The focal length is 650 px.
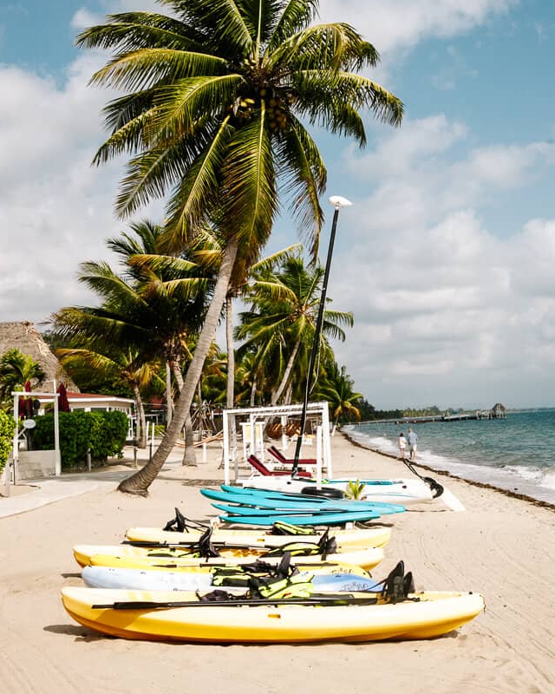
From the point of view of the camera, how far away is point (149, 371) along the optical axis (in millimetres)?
33754

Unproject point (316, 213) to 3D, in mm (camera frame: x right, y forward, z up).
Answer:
(932, 15488, 3164)

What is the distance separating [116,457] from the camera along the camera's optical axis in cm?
2578

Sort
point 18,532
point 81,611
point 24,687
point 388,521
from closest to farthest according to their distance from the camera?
1. point 24,687
2. point 81,611
3. point 18,532
4. point 388,521

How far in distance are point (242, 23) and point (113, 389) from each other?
37.2 m

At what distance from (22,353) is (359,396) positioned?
46.5 m

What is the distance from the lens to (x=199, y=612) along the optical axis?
531 centimetres

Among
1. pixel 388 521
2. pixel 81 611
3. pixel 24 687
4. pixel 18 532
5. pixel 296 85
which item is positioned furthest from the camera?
pixel 296 85

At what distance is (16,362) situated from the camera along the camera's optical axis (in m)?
26.2

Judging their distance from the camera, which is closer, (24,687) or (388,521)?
(24,687)

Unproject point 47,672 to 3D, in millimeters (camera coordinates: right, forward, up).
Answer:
(-1710, 4794, -2417)

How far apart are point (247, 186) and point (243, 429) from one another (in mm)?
6898

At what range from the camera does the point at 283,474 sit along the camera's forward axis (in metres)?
16.0

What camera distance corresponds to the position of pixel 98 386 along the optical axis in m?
47.3

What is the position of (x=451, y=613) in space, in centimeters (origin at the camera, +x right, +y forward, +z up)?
(143, 542, -220)

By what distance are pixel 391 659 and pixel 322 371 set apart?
167 ft

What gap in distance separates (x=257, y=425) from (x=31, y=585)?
476 inches

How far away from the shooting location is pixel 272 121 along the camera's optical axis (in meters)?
14.8

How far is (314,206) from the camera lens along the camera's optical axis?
50.5ft

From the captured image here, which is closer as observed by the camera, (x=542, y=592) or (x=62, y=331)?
(x=542, y=592)

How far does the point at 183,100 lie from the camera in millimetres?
12829

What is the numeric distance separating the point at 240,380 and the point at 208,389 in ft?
11.1
